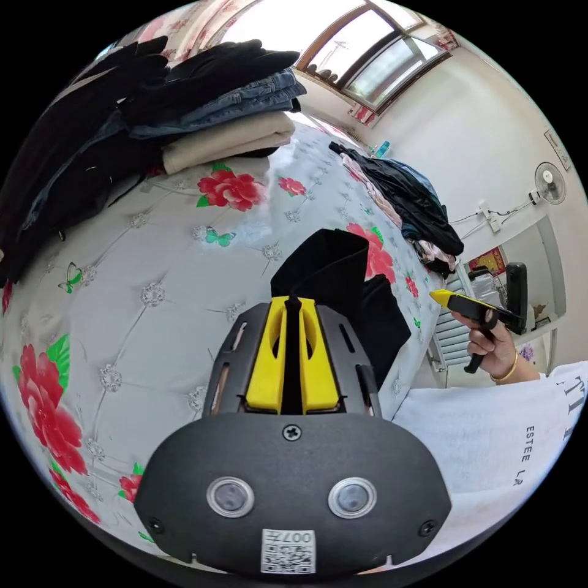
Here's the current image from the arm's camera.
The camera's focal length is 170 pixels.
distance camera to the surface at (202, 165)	13.6 inches
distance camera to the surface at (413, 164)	62.5 inches
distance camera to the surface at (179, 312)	8.9 inches
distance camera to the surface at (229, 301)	10.6 inches
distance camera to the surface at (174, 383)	7.4 inches
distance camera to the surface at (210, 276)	10.6 inches
